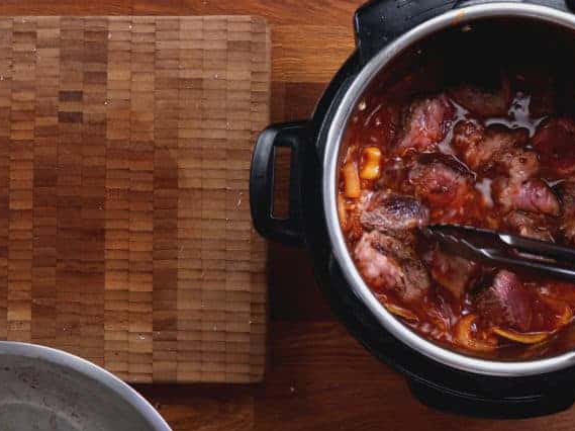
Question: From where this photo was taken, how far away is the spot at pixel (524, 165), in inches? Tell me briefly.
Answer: 30.3 inches, roughly.

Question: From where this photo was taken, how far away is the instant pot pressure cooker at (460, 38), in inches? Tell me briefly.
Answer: 29.4 inches, roughly.

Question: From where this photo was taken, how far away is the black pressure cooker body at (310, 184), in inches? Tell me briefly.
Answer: 28.4 inches, roughly.

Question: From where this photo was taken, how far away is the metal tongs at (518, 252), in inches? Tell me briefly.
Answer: 28.1 inches, roughly.

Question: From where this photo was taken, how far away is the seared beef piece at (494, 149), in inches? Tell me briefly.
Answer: 30.3 inches, roughly.

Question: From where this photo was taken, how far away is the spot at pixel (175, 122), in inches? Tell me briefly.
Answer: 32.8 inches, roughly.

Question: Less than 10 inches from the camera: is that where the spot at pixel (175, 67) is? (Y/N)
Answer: N

